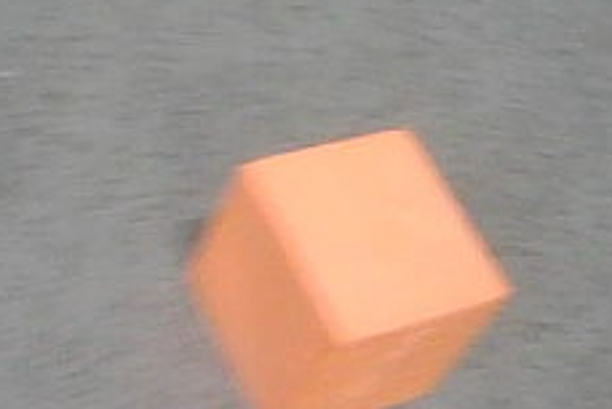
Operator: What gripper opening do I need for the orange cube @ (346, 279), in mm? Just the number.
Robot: 83
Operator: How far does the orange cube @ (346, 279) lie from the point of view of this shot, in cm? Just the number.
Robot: 35
